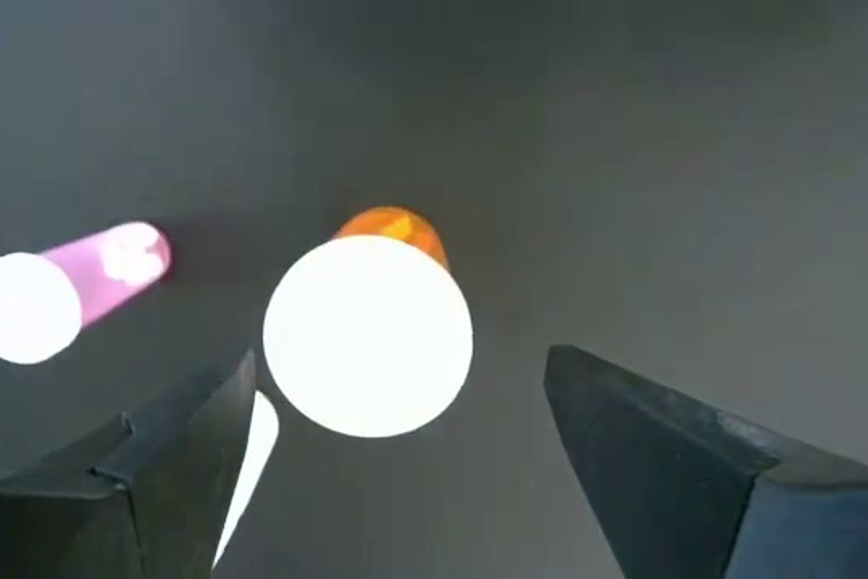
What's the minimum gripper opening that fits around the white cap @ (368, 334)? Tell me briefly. Probably around 41 mm.
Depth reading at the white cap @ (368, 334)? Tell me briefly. Around 105 mm.
